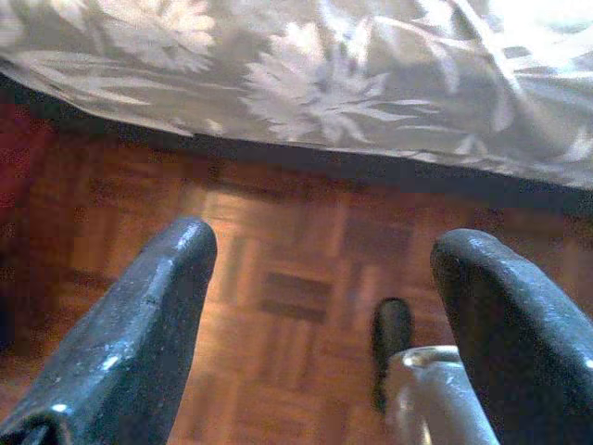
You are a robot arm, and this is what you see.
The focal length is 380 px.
| point 540,127 z distance from camera | 34.7 cm |
| sensor-to-point 198,408 distance | 66.1 cm |
| estimated 3D distance, point 90,53 to point 20,271 | 67.4 cm |
| camera depth of point 161,292 | 6.5 cm |
| estimated depth of point 361,263 | 67.5 cm |
| point 90,53 distance from lens | 36.1 cm |
| point 187,84 z-depth | 37.9 cm |
